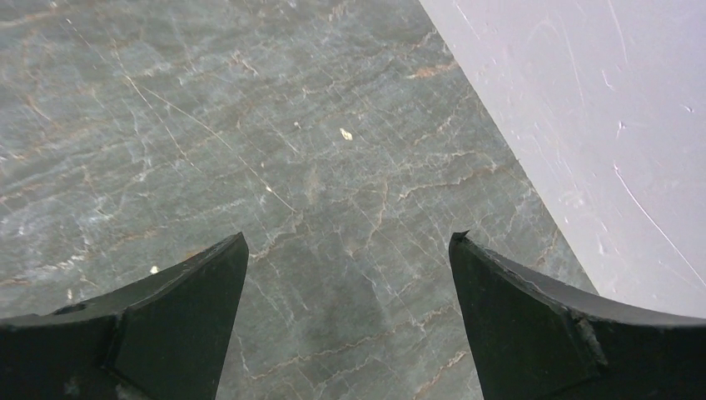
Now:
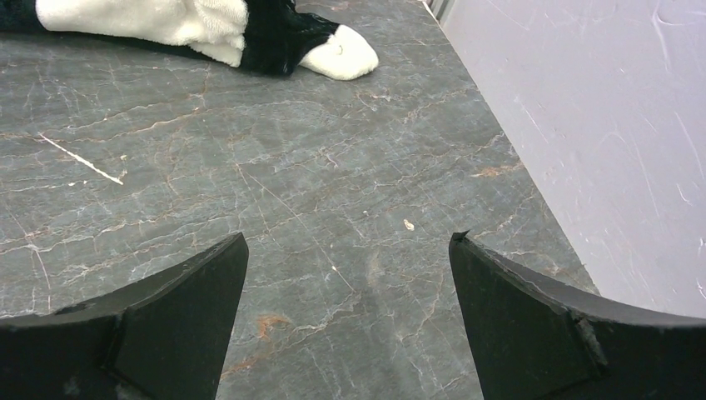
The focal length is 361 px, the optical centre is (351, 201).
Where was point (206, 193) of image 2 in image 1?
[91, 116]
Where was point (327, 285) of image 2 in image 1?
[263, 208]
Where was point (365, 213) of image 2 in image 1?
[297, 125]
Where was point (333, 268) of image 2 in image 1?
[268, 189]
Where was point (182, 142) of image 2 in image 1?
[42, 50]
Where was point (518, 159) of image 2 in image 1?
[452, 58]
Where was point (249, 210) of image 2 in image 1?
[155, 133]
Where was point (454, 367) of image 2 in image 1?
[406, 273]
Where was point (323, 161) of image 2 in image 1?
[239, 68]
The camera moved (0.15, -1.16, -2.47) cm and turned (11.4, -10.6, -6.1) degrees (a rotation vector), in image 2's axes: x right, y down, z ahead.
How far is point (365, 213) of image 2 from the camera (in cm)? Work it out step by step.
Same point in image 1: (297, 125)
Lens distortion: small
With the camera's turn undone = (297, 125) rotated by (-11.4, 10.6, 6.1) degrees = (369, 197)
Disparity in y = 197 - 213 = -16 px
Pixels from centre = 197 - 201 = -4 px
Depth = (focal length * move down - pixels from centre * move ahead) / disparity = (361 * (-1.16) - (-4) * (-2.47)) / (-16) = (-418.76 - 9.88) / (-16) = -428.64 / (-16) = 26.8 cm
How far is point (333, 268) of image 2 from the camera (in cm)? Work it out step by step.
Same point in image 1: (268, 189)
Lens distortion: small
With the camera's turn undone = (268, 189) rotated by (-11.4, 10.6, 6.1) degrees = (334, 256)
Disparity in y = 256 - 268 = -12 px
Pixels from centre = 256 - 201 = 55 px
Depth = (focal length * move down - pixels from centre * move ahead) / disparity = (361 * (-1.16) - 55 * (-2.47)) / (-12) = (-418.76 - (-135.85)) / (-12) = -282.91 / (-12) = 23.6 cm
